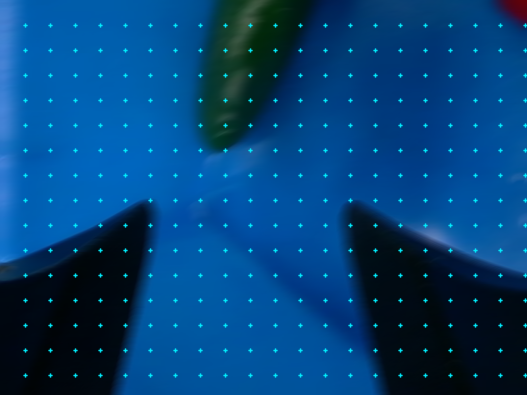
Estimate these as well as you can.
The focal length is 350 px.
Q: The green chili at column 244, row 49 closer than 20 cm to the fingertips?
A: Yes
